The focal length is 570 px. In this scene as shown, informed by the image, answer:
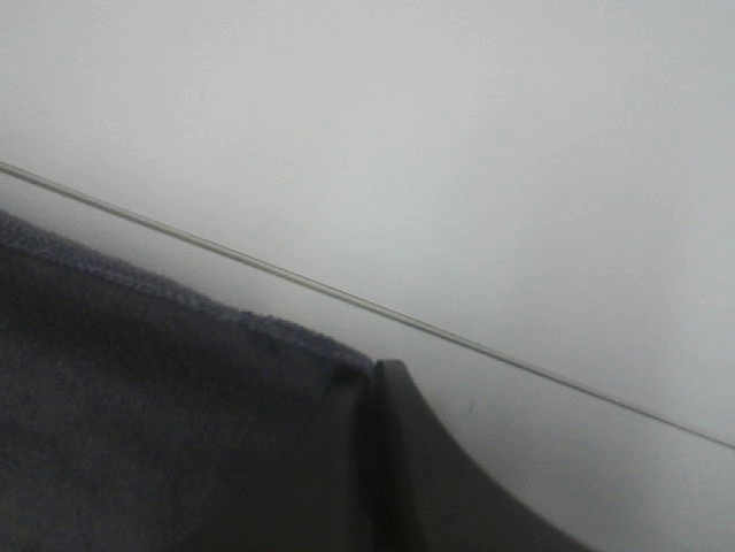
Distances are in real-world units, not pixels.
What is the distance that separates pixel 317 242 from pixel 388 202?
3.7 cm

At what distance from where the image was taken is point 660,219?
262 mm

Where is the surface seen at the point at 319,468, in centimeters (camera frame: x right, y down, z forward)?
(-0.6, 2.9, 7.8)

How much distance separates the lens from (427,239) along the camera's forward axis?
0.244m

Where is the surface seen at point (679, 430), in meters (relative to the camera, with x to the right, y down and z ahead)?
(0.118, 0.066, 0.220)

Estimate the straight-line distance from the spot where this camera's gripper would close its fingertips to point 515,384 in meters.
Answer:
0.115

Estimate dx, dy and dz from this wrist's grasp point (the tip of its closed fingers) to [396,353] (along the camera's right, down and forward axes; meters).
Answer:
(0.011, 0.006, 0.099)

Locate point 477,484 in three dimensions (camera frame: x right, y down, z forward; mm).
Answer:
(14, 30, 75)

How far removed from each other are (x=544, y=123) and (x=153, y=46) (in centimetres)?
19.0

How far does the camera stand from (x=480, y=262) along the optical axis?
241 mm

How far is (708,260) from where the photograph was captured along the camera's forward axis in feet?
0.833

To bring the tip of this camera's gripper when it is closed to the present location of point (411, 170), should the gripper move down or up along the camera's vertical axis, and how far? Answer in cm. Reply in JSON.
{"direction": "up", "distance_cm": 7.0}

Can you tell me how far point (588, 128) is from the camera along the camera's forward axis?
281 millimetres

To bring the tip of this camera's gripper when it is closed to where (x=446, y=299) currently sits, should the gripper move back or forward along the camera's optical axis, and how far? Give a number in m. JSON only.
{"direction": "forward", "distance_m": 0.112}

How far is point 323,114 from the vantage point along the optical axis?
0.268 meters

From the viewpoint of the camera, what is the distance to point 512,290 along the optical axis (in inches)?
9.34

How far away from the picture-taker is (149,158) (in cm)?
24.6

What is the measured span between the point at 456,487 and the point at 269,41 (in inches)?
10.07

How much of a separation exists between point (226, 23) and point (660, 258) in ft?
0.757

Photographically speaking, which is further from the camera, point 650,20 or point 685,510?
point 650,20

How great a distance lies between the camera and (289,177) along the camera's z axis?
0.820 ft

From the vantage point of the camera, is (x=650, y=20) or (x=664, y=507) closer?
(x=664, y=507)

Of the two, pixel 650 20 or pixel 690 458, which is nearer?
pixel 690 458

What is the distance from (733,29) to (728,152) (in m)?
0.092

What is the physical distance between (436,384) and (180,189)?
0.132 metres
